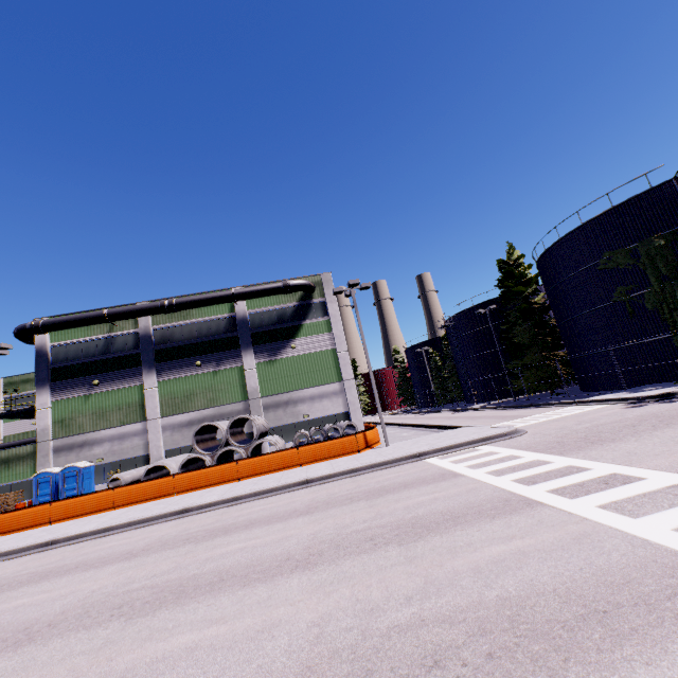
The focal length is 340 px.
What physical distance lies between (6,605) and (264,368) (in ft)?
70.1

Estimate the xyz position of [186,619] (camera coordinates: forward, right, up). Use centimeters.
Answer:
(551, -247, -456)

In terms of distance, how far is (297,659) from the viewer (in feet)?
13.2

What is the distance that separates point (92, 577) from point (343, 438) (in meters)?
12.5

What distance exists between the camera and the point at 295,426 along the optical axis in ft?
92.2

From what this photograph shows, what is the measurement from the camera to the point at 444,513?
25.5 ft

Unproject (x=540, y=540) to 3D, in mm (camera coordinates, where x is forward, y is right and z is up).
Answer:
(5594, 3330, -3330)

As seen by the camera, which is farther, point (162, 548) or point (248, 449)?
point (248, 449)

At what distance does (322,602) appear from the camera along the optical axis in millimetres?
5152

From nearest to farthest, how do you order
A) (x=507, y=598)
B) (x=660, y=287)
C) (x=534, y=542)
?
(x=507, y=598), (x=534, y=542), (x=660, y=287)

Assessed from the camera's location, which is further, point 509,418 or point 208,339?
point 208,339

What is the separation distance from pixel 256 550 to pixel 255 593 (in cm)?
224

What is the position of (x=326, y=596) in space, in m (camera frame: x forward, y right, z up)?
(5.28, -0.19, -4.02)

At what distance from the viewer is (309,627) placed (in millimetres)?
4594

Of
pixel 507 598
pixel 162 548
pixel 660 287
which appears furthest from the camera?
pixel 660 287

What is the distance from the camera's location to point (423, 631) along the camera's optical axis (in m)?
4.04

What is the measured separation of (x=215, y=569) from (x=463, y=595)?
5.39m

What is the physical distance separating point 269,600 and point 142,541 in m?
7.90

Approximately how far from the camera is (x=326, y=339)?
98.2 feet

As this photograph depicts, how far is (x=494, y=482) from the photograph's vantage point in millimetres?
9281

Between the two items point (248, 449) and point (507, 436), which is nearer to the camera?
point (507, 436)

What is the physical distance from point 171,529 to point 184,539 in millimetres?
2211

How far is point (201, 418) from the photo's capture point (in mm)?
27500
